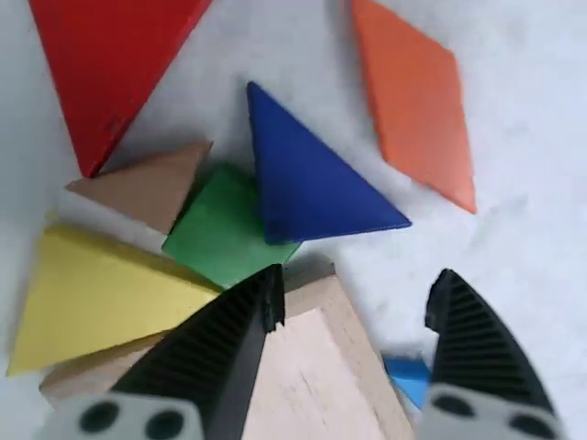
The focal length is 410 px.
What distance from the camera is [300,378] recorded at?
6.32 inches

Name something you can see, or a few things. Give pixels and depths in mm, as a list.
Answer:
- green square (220, 229): 129 mm
- blue triangle (307, 183): 123 mm
- square wooden tray (312, 367): 158 mm

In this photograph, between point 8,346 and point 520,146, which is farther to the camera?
point 8,346

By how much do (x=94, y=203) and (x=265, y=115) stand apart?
0.209 ft

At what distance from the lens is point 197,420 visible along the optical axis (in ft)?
0.239

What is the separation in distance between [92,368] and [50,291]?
3.5 centimetres

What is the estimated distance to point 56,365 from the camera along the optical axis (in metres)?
0.159

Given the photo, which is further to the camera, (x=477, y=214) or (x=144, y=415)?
(x=477, y=214)

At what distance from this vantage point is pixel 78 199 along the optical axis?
13.3cm

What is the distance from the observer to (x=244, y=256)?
0.133 meters

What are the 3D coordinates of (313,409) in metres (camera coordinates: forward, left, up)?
(0.167, -0.004, -0.076)

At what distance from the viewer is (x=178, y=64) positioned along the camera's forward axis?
0.391 ft

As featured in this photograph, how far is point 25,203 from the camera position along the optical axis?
13.3 centimetres

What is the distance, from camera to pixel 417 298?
0.494 ft

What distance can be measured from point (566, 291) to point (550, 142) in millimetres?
57

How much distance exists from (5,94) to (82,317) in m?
0.074

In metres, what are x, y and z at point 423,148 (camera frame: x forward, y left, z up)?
(0.126, -0.037, 0.022)

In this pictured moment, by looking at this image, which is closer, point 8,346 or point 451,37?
point 451,37
